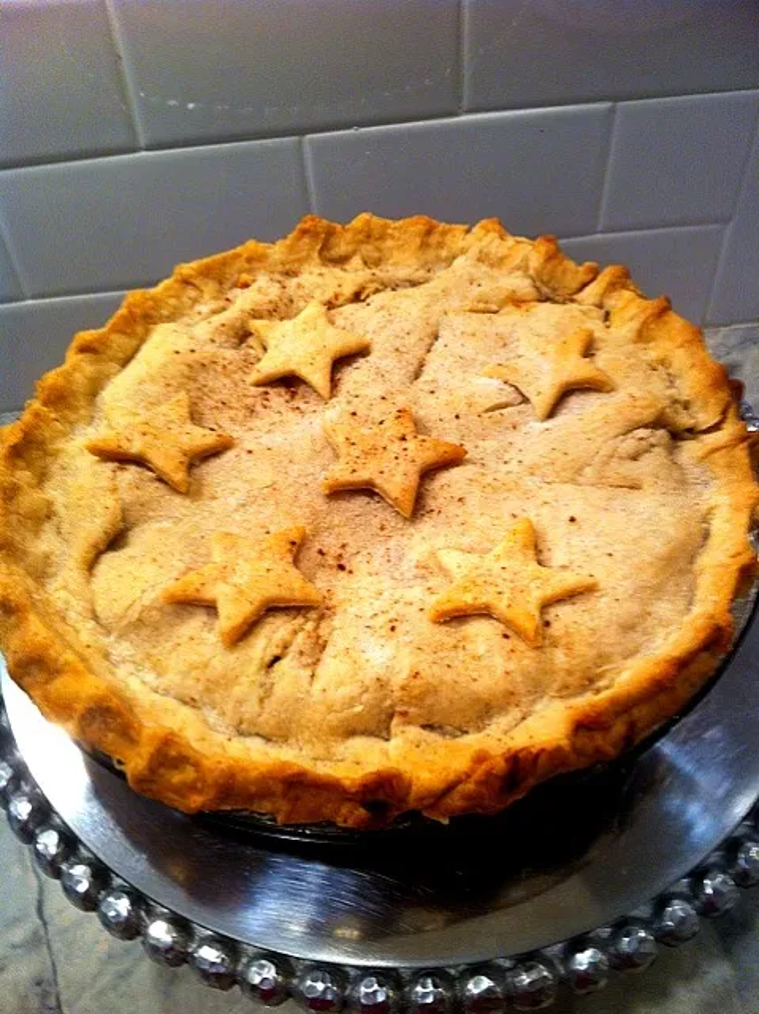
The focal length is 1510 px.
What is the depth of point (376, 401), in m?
0.57
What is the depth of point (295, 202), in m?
0.70
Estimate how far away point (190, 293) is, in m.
0.61
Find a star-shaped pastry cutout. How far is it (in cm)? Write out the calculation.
Position in the image: (506, 583)
Edge pixels: (433, 602), (594, 582)
Size in pixels = √((594 - 433)² + (602 - 582)²) = 162 px
Physical size ≈ 5.5 cm
Distance = focal length · physical size / size in pixels = 1510 · 5.5 / 162 = 51.3 cm
